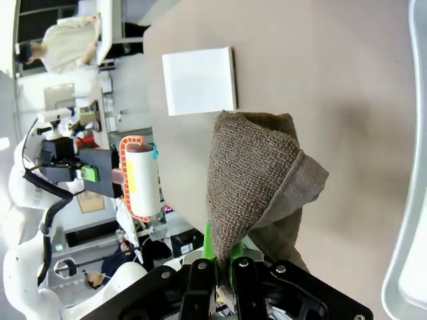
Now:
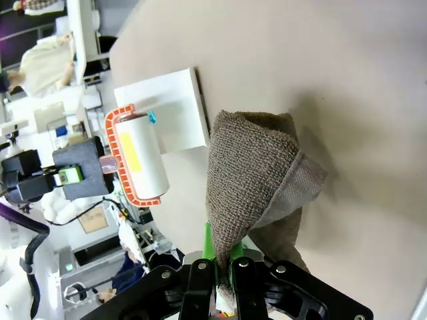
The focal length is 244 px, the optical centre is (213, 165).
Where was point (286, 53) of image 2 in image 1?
[305, 42]
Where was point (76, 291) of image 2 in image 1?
[66, 266]
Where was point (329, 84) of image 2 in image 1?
[333, 64]
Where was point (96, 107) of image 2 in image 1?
[106, 93]
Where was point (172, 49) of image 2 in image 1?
[212, 34]
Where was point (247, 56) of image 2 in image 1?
[276, 42]
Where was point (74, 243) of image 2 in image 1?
[67, 223]
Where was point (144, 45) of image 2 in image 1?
[184, 28]
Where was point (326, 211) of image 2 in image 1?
[326, 159]
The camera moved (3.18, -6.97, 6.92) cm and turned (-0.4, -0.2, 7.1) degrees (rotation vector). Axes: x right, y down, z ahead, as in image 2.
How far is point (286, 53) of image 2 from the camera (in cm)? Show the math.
Match in image 1: (305, 42)
Lens distortion: too large to triangulate
Estimated depth: about 19.0 cm
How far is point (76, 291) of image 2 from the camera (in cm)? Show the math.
Match in image 1: (66, 266)
Lens distortion: too large to triangulate
Estimated depth: about 169.4 cm
